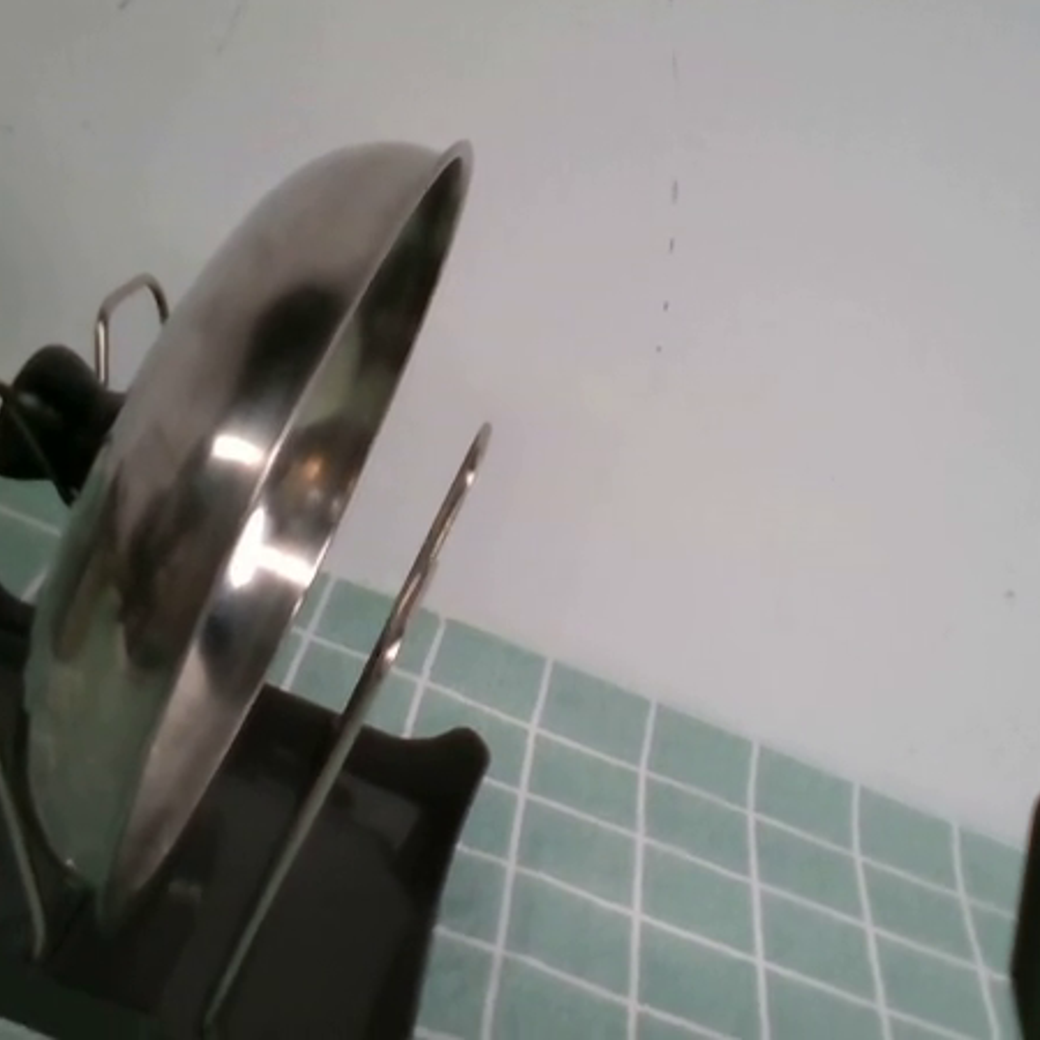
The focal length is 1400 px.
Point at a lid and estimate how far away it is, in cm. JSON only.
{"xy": [209, 509], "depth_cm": 27.4}
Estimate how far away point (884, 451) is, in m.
0.55
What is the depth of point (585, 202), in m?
0.50
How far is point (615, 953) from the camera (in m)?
0.48
